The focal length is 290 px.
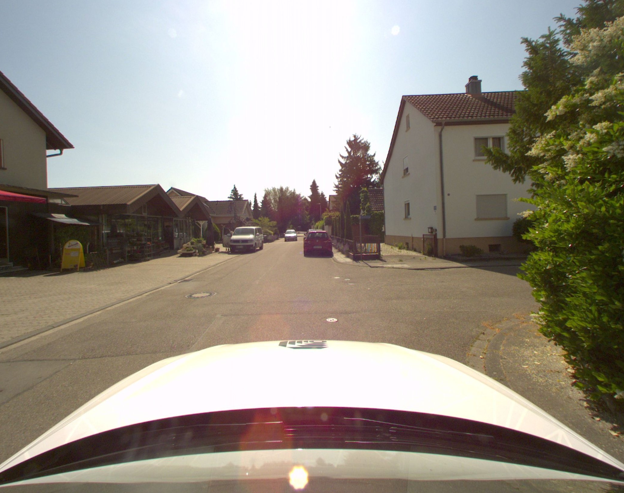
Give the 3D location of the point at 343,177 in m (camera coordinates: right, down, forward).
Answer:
(6.05, -13.32, 57.01)

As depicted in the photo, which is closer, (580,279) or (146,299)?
(580,279)

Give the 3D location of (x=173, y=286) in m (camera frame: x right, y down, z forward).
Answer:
(-4.34, 1.22, 9.02)

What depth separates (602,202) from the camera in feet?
7.85

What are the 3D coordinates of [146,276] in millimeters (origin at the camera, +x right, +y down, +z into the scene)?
(-6529, 1139, 11301)

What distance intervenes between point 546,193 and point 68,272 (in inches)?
633

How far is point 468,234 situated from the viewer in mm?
14457

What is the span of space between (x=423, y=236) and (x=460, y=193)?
2.79 meters

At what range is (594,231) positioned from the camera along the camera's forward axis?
244 cm

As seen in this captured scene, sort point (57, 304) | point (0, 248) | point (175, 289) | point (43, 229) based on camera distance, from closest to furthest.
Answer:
point (57, 304) → point (175, 289) → point (0, 248) → point (43, 229)

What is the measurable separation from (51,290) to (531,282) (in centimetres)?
1155

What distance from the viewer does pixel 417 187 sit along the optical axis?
16.7 metres

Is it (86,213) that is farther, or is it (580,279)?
(86,213)

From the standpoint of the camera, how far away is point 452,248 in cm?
1449

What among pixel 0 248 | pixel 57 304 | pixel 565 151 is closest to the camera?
pixel 565 151

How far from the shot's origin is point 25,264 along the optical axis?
1258 centimetres

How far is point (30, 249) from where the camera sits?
13.1 m

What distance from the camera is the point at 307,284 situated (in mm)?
8250

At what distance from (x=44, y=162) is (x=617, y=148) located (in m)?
19.6

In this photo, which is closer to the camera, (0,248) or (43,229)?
(0,248)

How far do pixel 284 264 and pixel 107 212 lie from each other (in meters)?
10.3

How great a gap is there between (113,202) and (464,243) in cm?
1870

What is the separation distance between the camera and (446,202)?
565 inches
